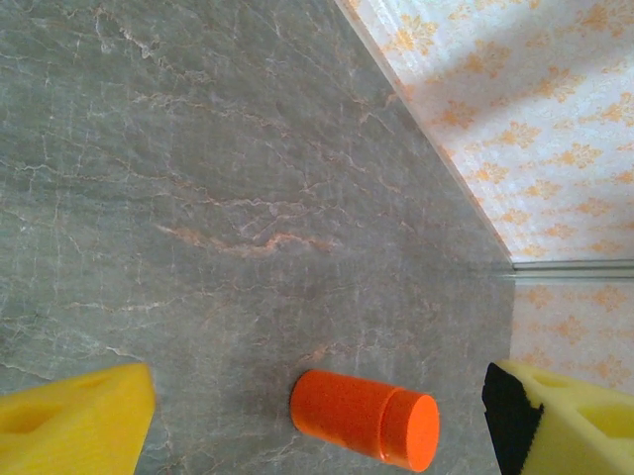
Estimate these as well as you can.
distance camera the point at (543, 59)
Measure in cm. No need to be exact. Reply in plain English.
The camera is 45 centimeters from the point at (543, 59).
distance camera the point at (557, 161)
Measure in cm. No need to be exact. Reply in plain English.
The camera is 59 centimeters from the point at (557, 161).
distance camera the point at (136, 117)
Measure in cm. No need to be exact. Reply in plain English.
The camera is 25 centimeters from the point at (136, 117).
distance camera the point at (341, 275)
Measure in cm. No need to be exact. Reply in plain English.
The camera is 39 centimeters from the point at (341, 275).
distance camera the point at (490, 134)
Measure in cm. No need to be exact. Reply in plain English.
The camera is 58 centimeters from the point at (490, 134).
